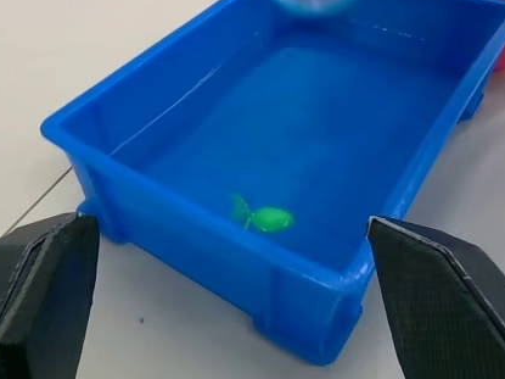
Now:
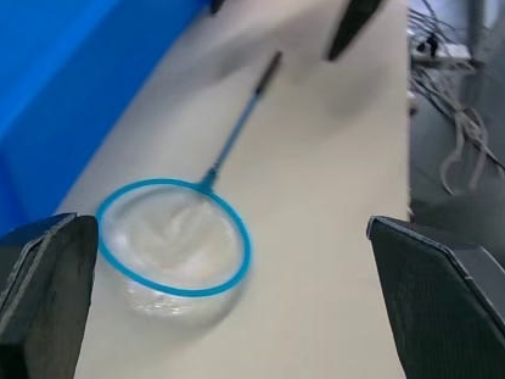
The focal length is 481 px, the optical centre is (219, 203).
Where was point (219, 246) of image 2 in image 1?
hidden
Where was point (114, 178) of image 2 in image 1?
hidden
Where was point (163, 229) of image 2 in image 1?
hidden
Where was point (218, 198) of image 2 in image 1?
hidden
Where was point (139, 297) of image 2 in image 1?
out of view
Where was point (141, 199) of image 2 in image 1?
hidden
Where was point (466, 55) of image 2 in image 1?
out of view
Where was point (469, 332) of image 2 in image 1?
on the gripper
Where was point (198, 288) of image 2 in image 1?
out of view
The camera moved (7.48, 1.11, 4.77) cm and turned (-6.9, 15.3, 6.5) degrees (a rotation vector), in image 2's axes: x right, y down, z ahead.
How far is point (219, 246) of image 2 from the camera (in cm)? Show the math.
Same point in image 1: hidden, so can't triangulate
Depth by eye ≈ 21.1 cm
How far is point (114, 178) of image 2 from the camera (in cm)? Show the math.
Same point in image 1: hidden, so can't triangulate
Depth by eye ≈ 22.6 cm
